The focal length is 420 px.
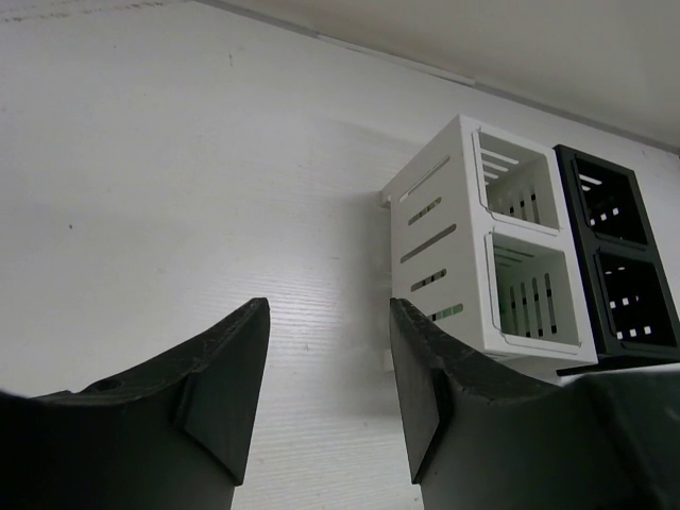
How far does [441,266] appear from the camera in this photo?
1.078 ft

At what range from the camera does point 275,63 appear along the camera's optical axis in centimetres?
44.3

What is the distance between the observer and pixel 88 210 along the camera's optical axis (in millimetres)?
316

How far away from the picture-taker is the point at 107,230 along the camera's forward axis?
1.041 ft

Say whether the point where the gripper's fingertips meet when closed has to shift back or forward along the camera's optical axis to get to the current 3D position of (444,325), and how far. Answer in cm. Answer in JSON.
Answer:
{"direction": "forward", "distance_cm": 16.6}

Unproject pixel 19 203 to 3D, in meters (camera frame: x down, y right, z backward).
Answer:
(-0.042, -0.236, -0.299)

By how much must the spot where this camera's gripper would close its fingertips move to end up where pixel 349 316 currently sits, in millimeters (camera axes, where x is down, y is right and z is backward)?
(33, 11, -224)

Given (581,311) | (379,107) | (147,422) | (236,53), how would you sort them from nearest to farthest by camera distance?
(147,422)
(581,311)
(236,53)
(379,107)

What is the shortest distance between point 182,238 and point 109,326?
0.086 metres

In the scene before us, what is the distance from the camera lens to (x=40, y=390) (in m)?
0.267

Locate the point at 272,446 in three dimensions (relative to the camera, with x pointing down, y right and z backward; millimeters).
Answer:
(140, -53, -311)

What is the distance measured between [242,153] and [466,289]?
9.32 inches

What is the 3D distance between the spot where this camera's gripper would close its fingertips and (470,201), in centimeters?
19.2

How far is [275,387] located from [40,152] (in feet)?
0.843

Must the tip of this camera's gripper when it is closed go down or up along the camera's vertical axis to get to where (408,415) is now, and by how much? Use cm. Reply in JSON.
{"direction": "down", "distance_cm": 2.3}

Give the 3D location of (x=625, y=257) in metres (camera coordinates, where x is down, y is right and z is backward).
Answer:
(-0.003, 0.243, -0.355)

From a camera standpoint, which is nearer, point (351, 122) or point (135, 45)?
point (135, 45)

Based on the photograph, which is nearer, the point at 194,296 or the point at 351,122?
the point at 194,296

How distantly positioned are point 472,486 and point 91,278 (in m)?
0.314

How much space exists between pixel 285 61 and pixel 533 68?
364 mm

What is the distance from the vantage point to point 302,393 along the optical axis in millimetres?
333

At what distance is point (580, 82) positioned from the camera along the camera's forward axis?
617mm

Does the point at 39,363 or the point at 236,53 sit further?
the point at 236,53

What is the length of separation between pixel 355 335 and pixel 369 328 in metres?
0.016

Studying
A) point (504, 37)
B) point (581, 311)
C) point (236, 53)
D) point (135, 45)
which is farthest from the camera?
point (504, 37)

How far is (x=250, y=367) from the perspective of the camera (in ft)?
0.403

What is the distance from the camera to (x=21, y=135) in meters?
0.316
